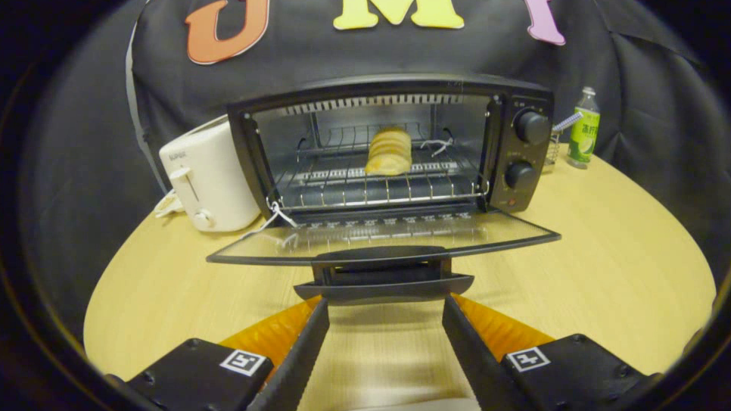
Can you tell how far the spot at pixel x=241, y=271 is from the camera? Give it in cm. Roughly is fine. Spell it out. Twenty-five centimetres.
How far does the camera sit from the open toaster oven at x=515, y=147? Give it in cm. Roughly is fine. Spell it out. Twenty-one centimetres.
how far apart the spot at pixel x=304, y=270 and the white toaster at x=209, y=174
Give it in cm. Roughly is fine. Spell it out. Seventeen centimetres.
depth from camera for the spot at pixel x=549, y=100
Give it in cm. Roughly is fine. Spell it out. Seventeen centimetres.
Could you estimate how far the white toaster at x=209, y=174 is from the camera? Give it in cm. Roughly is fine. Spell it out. Twenty-five centimetres.
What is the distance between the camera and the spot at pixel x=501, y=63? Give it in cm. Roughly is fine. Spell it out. Forty-nine centimetres.
